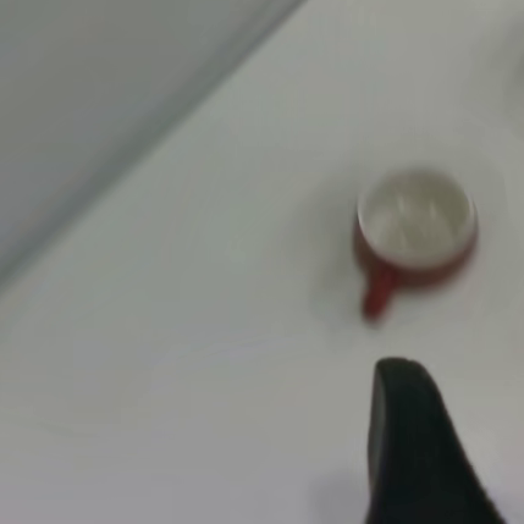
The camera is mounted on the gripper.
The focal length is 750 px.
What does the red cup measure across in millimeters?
Somewhere near 100 millimetres.
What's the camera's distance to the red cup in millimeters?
Maybe 608 millimetres.
